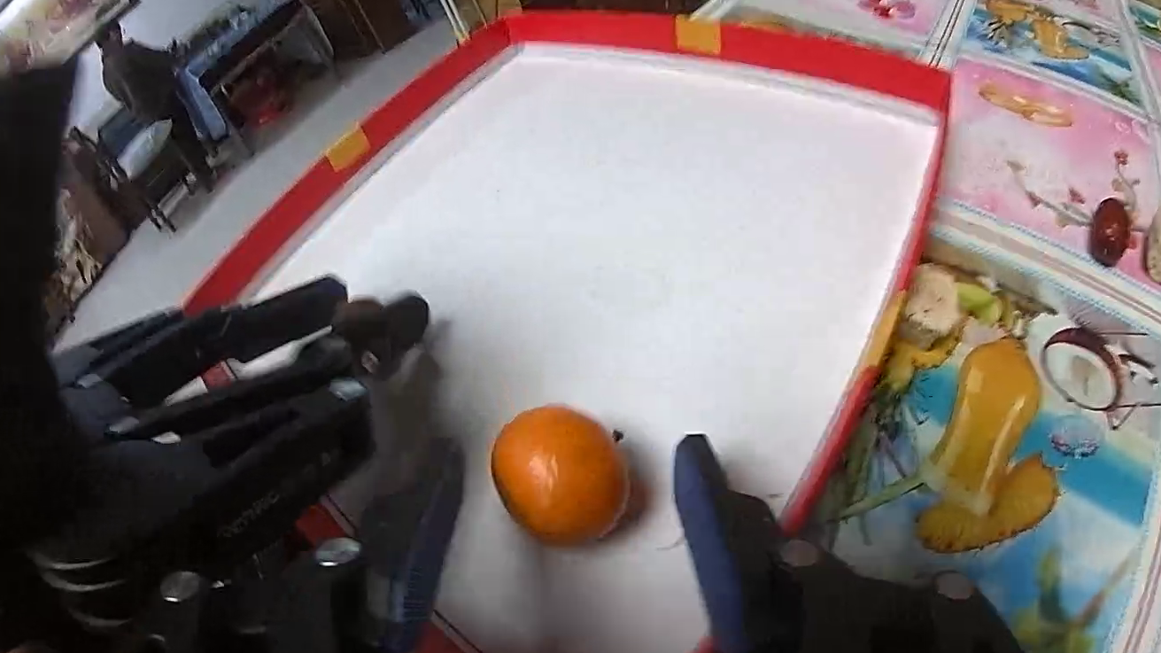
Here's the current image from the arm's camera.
Prompt: the orange, width
1. 0.046 m
2. 0.031 m
Response: 2.

Prompt: What is the distance between the orange located at x=561, y=474 and the brown fruit located at x=373, y=321, measured point to point?
1. 0.174 m
2. 0.082 m
3. 0.368 m
Response: 2.

Prompt: If you measured from the camera, would the orange or the tray be closer?
1. the orange
2. the tray
Response: 1.

